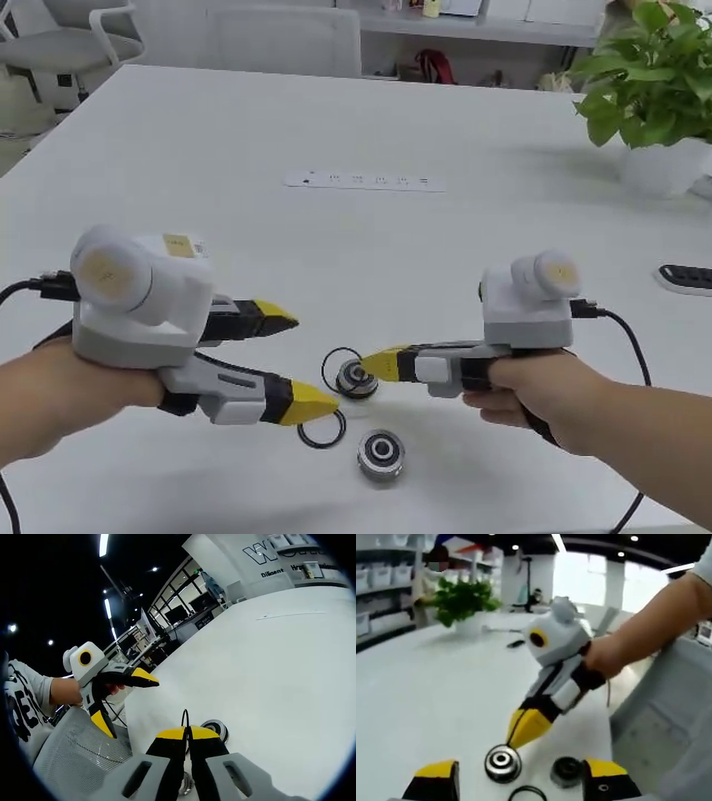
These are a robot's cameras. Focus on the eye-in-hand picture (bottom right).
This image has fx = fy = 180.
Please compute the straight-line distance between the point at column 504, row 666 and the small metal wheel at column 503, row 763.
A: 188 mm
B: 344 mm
B
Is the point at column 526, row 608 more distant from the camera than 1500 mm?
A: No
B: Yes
B
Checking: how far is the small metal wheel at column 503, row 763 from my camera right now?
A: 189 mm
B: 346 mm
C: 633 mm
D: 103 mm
A
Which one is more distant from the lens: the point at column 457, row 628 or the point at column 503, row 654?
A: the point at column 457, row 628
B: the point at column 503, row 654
A
